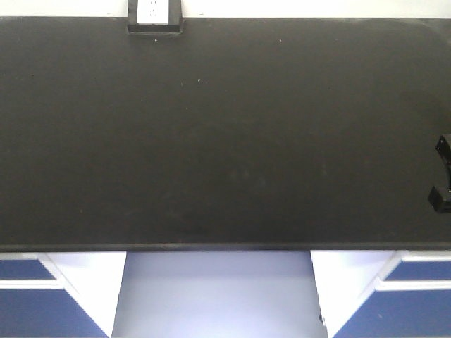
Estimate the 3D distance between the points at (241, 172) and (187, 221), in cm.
14.7
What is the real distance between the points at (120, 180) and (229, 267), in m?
0.817
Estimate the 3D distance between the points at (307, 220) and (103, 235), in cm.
34.6
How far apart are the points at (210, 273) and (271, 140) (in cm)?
78.7
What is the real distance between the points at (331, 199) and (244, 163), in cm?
17.8
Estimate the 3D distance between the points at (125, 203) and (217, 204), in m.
0.163
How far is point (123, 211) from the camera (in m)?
0.604
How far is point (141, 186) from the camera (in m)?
0.634
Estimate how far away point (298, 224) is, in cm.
58.6
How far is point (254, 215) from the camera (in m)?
0.603
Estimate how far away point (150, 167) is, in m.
0.668
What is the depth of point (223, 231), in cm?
58.2
